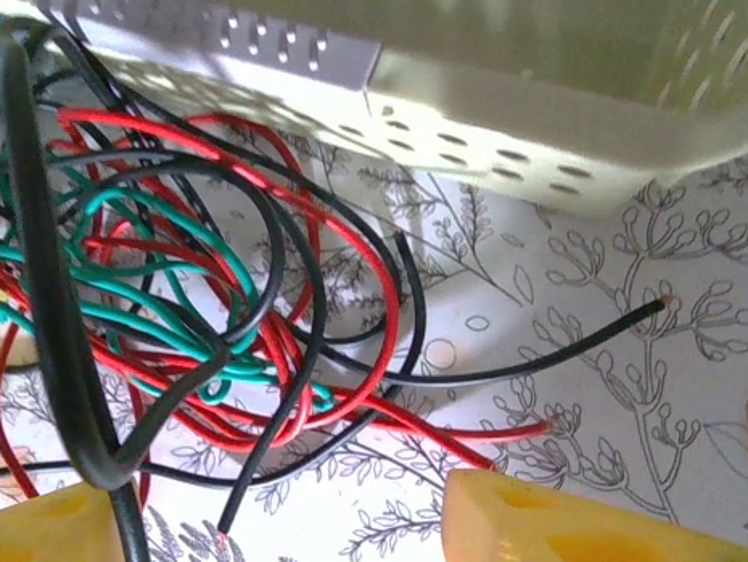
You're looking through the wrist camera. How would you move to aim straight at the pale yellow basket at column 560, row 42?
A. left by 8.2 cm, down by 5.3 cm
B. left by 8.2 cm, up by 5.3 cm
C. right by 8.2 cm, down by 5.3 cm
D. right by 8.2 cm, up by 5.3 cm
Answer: D
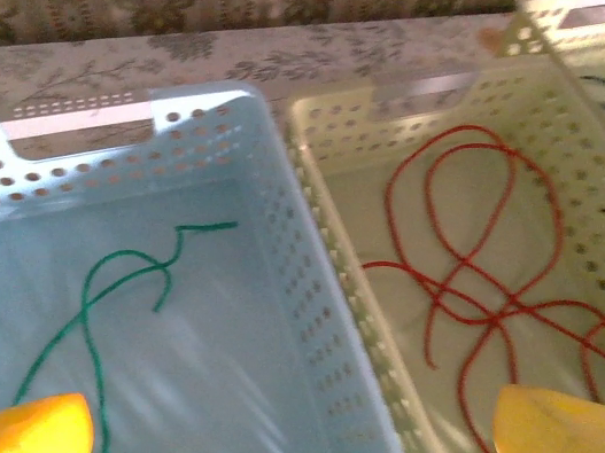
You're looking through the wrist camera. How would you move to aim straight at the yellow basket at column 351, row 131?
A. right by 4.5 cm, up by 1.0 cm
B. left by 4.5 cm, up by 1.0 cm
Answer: A
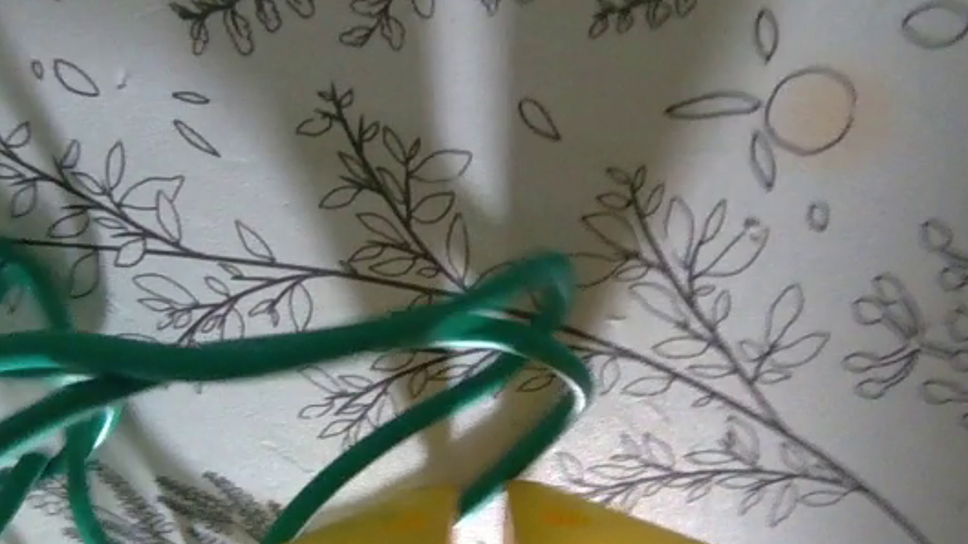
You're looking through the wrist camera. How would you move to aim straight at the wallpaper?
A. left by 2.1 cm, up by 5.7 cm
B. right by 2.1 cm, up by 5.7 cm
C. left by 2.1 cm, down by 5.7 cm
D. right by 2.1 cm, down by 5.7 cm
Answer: A
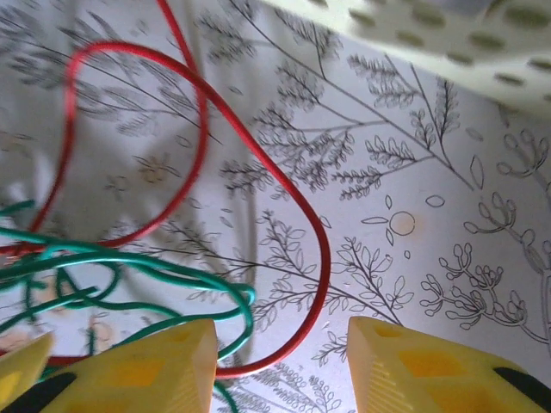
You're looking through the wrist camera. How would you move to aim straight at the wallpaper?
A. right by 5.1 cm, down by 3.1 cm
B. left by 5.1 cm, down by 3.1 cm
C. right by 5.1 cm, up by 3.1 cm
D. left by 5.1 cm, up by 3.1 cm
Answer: C
